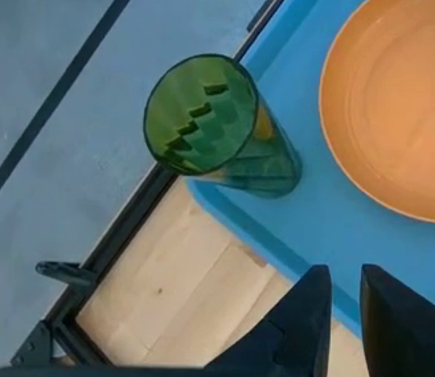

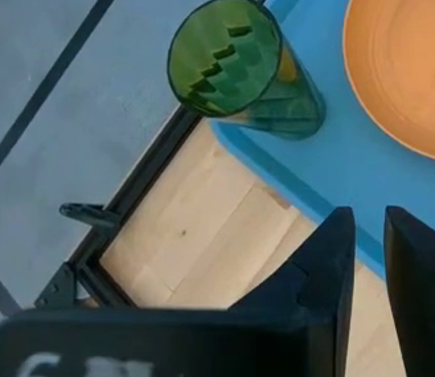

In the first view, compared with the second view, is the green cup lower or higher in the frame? lower
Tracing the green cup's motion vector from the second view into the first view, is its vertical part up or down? down
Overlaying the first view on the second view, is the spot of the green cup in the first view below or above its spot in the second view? below
